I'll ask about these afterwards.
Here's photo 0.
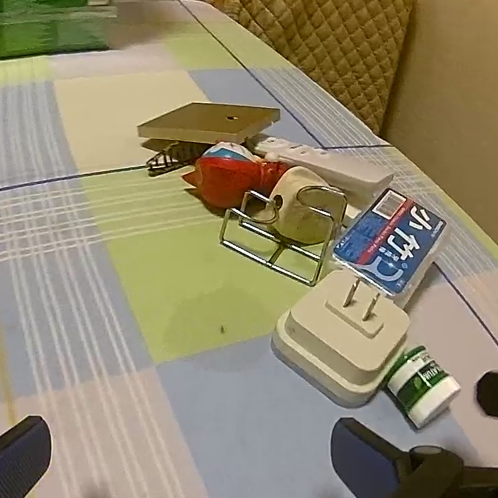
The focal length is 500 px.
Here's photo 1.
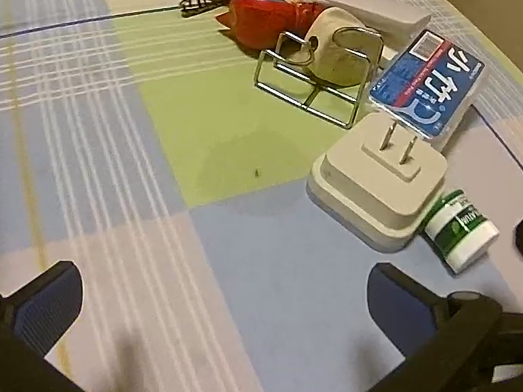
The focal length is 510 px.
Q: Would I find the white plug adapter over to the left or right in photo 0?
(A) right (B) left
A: A
